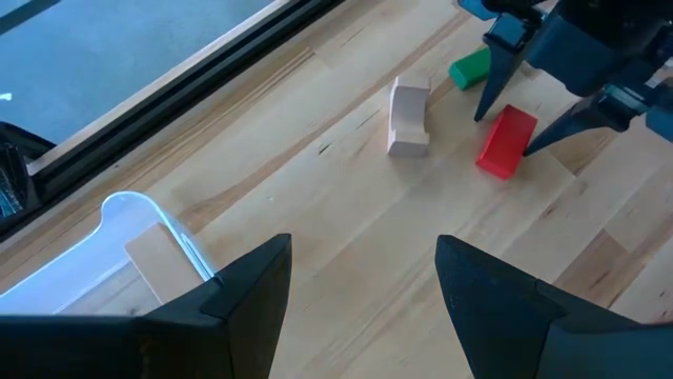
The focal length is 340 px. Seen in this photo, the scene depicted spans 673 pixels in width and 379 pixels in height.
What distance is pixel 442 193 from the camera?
297mm

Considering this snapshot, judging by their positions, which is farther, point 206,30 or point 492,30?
point 206,30

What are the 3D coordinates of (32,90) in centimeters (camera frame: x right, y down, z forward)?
(-116.5, -39.0, 128.0)

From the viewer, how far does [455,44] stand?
1.103ft

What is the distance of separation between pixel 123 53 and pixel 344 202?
4.801 ft

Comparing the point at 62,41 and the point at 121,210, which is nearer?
the point at 121,210

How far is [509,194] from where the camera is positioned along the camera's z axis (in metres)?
0.30

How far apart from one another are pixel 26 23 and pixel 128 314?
172.2 centimetres

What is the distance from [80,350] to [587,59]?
0.794 feet

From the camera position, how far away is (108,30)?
1.36 metres

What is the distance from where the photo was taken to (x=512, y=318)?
2.66 inches

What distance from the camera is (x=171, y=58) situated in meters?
1.34

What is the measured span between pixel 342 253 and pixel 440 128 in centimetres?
14.4

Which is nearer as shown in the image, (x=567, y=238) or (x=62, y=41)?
(x=567, y=238)

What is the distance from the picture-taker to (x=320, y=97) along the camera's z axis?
0.32 meters

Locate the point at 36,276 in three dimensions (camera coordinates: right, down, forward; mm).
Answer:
(-209, 58, 233)

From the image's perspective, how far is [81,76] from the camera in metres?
1.30

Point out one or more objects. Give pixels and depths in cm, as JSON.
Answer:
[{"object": "green block", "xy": [470, 68], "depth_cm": 31.4}, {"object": "tan arch block", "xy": [408, 116], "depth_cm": 30.3}]
